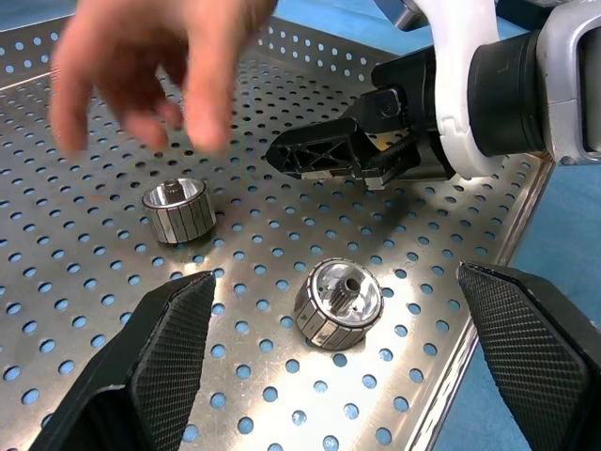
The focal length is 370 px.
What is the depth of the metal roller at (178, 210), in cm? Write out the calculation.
Actual span ≈ 3.3 cm
Endpoints: (170, 179), (187, 241)
Apparent span = √((187 - 170)² + (241 - 179)²) = 64 px
Depth = focal length × actual span / apparent span = 370 × 3.3 / 64 = 19.1 cm
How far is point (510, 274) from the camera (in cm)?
8.6
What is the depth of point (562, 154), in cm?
13.5
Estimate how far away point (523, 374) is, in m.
0.075
